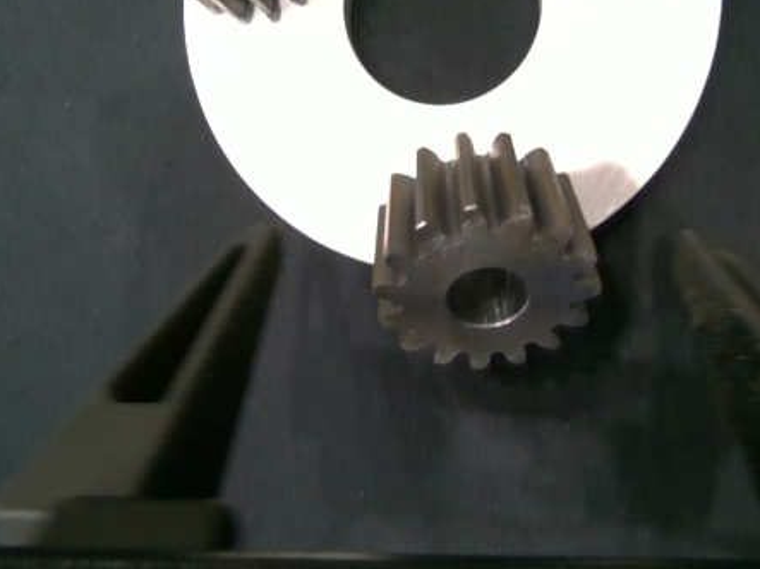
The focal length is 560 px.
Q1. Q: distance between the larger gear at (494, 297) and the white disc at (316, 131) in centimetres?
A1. I get 6.8 cm.

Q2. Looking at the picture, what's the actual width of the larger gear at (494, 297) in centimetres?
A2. About 4.1 cm.

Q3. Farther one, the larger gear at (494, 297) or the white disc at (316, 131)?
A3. Probably the white disc.

